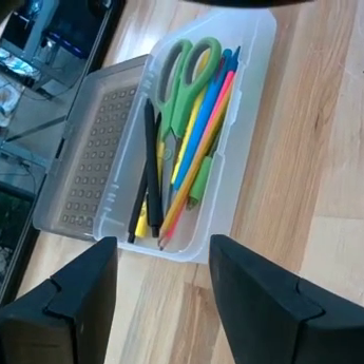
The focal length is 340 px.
Which horizontal and vertical shift centers the end effector on the box @ (243, 78)?
A. left by 0.06 m / up by 0.05 m
B. right by 0.06 m / down by 0.05 m
C. left by 0.06 m / down by 0.05 m
D. right by 0.06 m / up by 0.05 m
D
From the camera, how far is the box @ (243, 78)?
A. 0.38 m
B. 0.23 m
B
